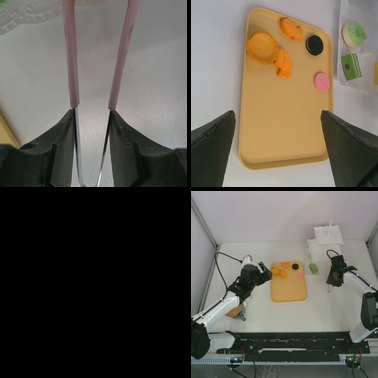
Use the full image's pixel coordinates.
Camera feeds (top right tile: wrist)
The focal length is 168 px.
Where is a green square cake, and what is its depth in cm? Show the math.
Pixel: (351, 66)
Opposite edges: (348, 54), (354, 79)
Apparent size = sqrt((354 - 348)^2 + (79 - 54)^2) = 26 px
True size ≈ 6.5 cm
Depth = focal length * true size / apparent size = 168 * 6.5 / 26 = 42.0 cm
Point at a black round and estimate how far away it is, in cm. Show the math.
Pixel: (314, 45)
Opposite edges: (310, 36), (319, 54)
Apparent size = sqrt((319 - 310)^2 + (54 - 36)^2) = 20 px
True size ≈ 4.6 cm
Depth = focal length * true size / apparent size = 168 * 4.6 / 20 = 38.6 cm
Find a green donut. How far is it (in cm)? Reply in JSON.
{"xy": [354, 33], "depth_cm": 43.7}
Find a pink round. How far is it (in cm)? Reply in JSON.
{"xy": [322, 82], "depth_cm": 39.8}
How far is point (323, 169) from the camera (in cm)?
38.1
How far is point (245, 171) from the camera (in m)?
0.29
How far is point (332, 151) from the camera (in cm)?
11.9
